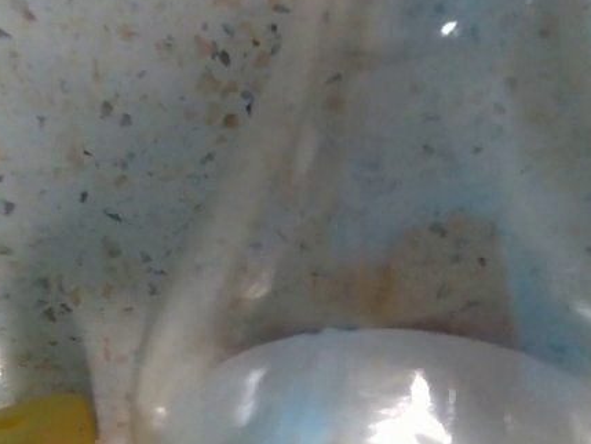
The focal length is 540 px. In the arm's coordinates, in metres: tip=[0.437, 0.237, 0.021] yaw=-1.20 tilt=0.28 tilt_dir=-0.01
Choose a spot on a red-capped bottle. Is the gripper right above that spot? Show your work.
Red-capped bottle: pixel (426, 228)
Where the gripper would land: (325, 419)
Offset right in the picture ≈ 0.018 m
Offset up in the picture ≈ 0.033 m
Picture right, in the arm's axes = (cos(yaw), sin(yaw)) = (cos(-1.20), sin(-1.20)) = (0.362, -0.932)
Picture up, in the arm's axes = (-sin(yaw), cos(yaw)) = (0.932, 0.362)
Move = offset right × picture right + offset up × picture up = 0.018 × (0.362, -0.932) + 0.033 × (0.932, 0.362) = (0.037, -0.005) m
New position = tip + move = (0.437, 0.237) + (0.037, -0.005) = (0.474, 0.232) m
Distance to move = √(0.037² + (-0.005)²) = 0.037 m
Lined up (within 0.02 m)? 0.037 ≥ 0.02, so no
